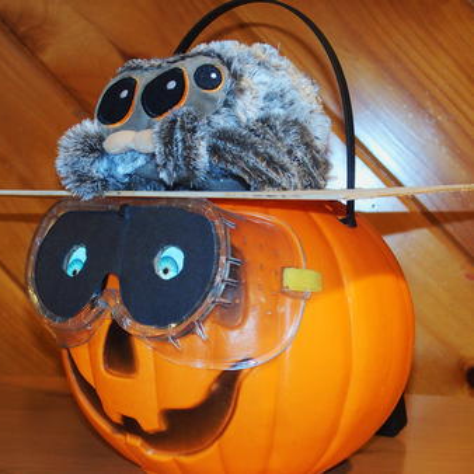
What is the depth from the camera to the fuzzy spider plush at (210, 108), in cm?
60.5
